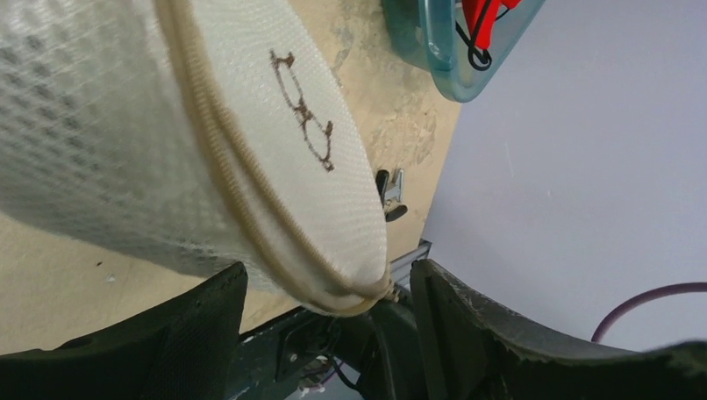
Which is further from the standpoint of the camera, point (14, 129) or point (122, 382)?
point (14, 129)

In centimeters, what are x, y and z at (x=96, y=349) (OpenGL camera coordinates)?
(-4.6, -2.7, -6.7)

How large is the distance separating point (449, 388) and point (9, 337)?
8.95 inches

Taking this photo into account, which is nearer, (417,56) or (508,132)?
(417,56)

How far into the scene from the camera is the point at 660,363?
40mm

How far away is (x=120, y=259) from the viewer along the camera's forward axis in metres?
0.23

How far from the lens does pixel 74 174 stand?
10.8 centimetres

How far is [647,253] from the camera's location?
20.91 inches

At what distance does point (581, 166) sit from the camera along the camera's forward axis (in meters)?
0.57

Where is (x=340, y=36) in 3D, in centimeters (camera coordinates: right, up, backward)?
(-1.1, 14.0, -32.3)

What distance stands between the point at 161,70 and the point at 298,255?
7.0cm

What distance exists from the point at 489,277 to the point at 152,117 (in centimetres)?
65.0

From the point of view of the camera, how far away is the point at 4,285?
187 mm

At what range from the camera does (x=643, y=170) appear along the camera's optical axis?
525mm

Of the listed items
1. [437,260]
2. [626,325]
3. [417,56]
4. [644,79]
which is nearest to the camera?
[417,56]

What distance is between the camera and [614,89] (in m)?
0.53

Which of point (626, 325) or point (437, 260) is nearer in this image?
point (626, 325)

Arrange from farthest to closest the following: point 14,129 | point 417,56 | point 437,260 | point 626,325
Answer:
point 437,260
point 626,325
point 417,56
point 14,129

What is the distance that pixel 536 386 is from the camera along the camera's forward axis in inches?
2.36

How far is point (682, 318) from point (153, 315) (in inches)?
26.65

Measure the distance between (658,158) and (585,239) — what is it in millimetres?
147

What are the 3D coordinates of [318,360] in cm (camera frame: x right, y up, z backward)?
(-4.5, -20.8, -48.3)

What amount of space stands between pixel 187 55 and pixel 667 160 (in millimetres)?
627
